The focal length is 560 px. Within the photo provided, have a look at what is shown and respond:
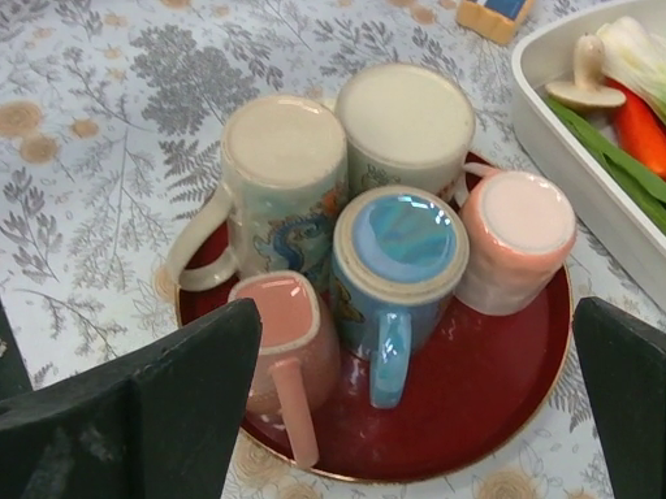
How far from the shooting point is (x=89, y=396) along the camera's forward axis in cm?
8.8

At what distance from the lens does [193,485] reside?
0.113 metres

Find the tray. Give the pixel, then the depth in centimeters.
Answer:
(474,422), 40.0 centimeters

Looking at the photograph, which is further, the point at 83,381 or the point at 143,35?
the point at 143,35

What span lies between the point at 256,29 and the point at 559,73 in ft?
1.031

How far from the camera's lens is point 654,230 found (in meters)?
0.394

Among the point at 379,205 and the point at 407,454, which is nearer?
the point at 379,205

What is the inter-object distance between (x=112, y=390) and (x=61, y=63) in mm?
549

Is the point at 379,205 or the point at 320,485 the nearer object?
the point at 379,205

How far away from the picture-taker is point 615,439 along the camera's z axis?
0.112 meters

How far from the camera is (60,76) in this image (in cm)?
54.9

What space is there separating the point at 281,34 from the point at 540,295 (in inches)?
14.69

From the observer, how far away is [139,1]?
0.603m

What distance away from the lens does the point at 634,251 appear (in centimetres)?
43.3

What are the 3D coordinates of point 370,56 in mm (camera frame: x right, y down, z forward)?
(40, -201, 583)

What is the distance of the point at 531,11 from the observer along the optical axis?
2.089ft

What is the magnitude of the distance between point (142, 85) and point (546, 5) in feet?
1.526

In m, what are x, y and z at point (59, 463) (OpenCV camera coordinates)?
(-0.033, 0.026, 0.074)
